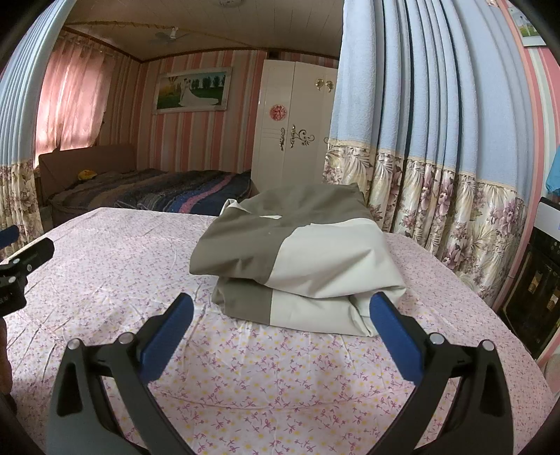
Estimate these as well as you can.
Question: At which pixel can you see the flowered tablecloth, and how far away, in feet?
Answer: (x=245, y=368), 0.5 feet

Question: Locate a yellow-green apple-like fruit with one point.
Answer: I'd need a view that shows the yellow-green apple-like fruit, and this one doesn't.

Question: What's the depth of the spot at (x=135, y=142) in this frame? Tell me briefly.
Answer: In this image, the depth of the spot at (x=135, y=142) is roughly 9.5 feet.

